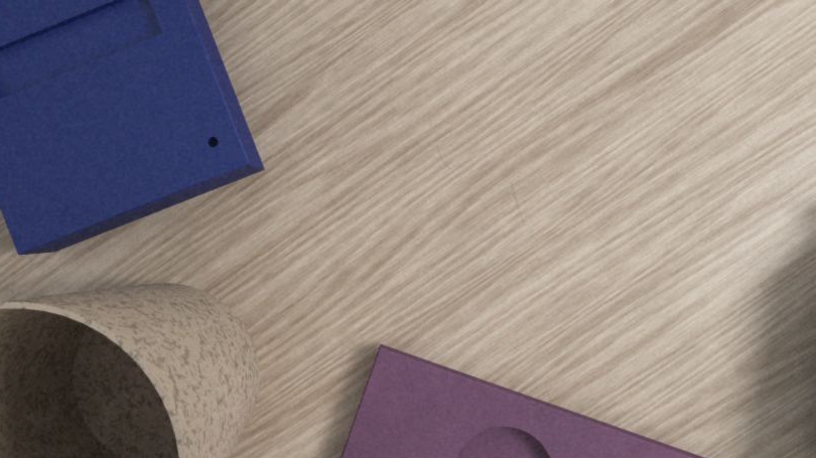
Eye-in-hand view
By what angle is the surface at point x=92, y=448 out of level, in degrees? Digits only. 87
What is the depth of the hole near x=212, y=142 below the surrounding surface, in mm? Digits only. 7
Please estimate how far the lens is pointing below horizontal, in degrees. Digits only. 89
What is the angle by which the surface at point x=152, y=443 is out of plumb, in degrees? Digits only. 90
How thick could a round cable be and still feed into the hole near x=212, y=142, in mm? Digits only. 4
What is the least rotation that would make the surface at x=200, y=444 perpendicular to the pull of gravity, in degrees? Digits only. 88
